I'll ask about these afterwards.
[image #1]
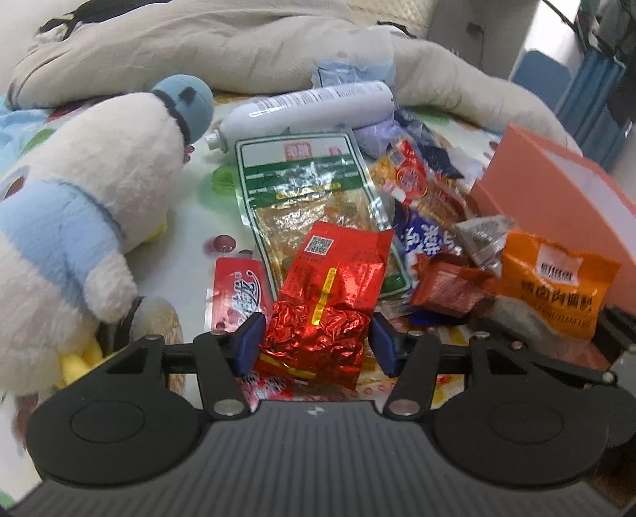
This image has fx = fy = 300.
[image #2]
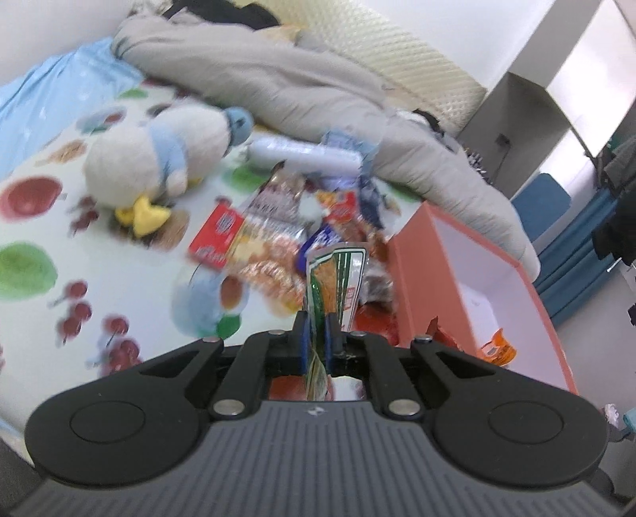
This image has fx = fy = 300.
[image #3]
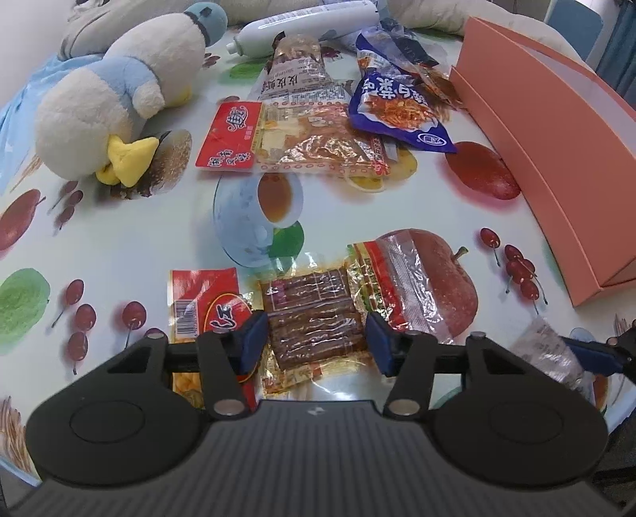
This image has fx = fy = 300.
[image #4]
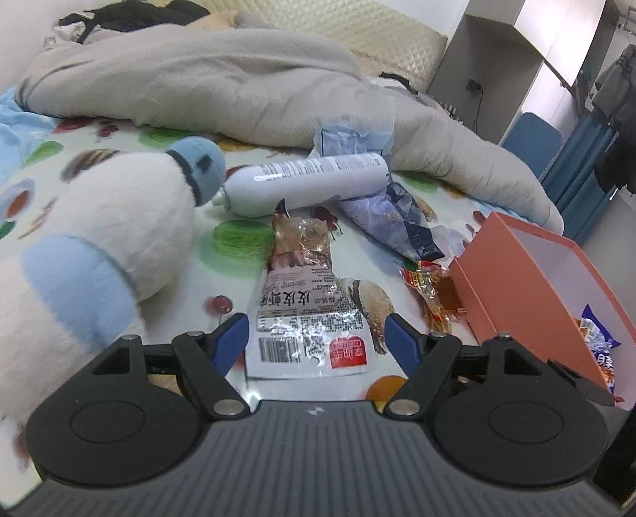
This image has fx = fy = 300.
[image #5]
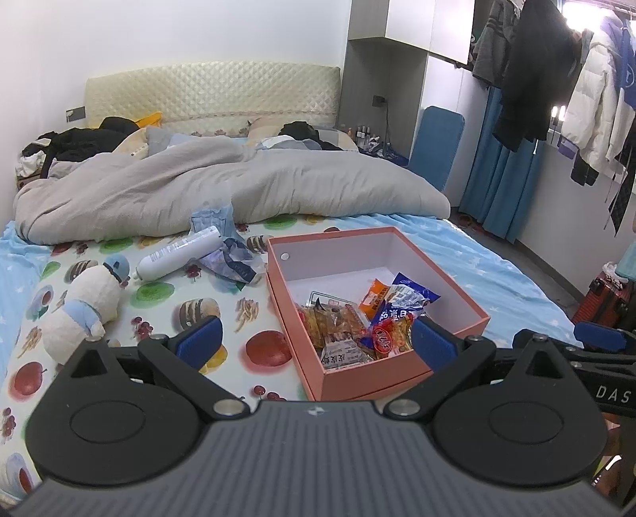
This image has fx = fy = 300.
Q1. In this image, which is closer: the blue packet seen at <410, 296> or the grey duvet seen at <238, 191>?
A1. The blue packet

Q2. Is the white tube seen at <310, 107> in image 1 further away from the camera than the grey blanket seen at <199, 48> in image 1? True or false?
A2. False

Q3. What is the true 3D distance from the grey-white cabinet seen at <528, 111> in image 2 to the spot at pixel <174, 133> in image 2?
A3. Approx. 235 centimeters

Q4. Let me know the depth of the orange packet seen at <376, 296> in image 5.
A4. Approx. 60 centimeters

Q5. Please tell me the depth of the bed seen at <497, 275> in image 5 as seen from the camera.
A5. Approx. 76 centimeters

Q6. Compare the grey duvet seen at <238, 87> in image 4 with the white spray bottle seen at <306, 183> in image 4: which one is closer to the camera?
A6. The white spray bottle

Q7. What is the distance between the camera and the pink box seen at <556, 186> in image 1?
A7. Approx. 21 centimeters

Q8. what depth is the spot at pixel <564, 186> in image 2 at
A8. Approx. 155 centimeters

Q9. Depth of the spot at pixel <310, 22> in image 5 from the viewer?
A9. Approx. 166 centimeters

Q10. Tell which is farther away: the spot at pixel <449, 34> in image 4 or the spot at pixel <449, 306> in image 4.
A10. The spot at pixel <449, 34> in image 4

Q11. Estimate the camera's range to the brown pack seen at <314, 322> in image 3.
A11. Approx. 16 centimeters

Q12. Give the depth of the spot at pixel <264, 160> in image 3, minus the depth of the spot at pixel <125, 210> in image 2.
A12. -6 centimeters

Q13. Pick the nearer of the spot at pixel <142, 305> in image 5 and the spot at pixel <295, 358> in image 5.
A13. The spot at pixel <295, 358> in image 5

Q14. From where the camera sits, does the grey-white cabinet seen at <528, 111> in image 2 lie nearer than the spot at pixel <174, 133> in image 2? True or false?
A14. False

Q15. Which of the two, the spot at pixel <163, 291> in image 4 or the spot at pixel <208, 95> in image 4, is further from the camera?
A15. The spot at pixel <208, 95> in image 4

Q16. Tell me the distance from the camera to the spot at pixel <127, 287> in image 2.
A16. Approx. 26 centimeters

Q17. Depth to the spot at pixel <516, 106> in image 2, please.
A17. Approx. 163 centimeters

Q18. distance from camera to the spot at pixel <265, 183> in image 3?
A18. Approx. 23 centimeters

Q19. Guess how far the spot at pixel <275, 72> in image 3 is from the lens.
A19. Approx. 28 centimeters

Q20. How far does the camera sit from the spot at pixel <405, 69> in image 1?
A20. Approx. 47 centimeters

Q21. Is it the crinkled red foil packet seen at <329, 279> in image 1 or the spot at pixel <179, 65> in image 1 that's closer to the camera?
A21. The crinkled red foil packet seen at <329, 279> in image 1

